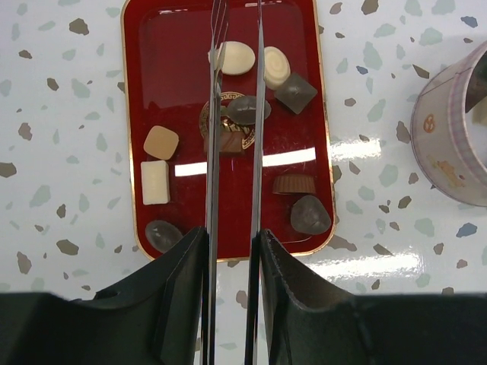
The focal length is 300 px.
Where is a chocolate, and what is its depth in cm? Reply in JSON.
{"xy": [294, 93], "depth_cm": 24.7}
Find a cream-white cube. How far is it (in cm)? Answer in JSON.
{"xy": [154, 170], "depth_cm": 24.8}
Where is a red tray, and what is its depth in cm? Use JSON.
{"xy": [166, 32], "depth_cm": 27.0}
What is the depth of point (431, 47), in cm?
26.8
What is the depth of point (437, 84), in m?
0.241
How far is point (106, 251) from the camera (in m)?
0.266
